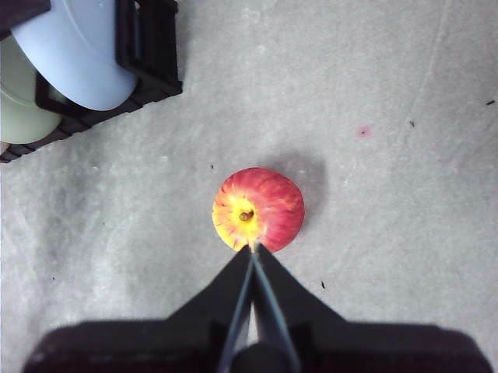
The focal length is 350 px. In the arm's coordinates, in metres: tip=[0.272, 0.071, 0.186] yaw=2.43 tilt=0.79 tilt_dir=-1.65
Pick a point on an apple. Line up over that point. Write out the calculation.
Apple: at (258, 206)
Where the gripper would land: (366, 264)
Error right in the image ≈ -0.063 m
Error up in the image ≈ 0.041 m
Image right, in the arm's axes = (cos(yaw), sin(yaw)) = (cos(2.43), sin(2.43)) = (-0.757, 0.653)
Image up, in the arm's axes = (-sin(yaw), cos(yaw)) = (-0.653, -0.757)
Move = error right × image right + error up × image up = -0.063 × (-0.757, 0.653) + 0.041 × (-0.653, -0.757) = (0.021, -0.072) m
Target = tip + move = (0.272, 0.071) + (0.021, -0.072) = (0.293, -0.001) m
Length of the move = √(0.021² + (-0.072)²) = 0.075 m
Lined up already (within 0.02 m)? 0.075 ≥ 0.02, so no
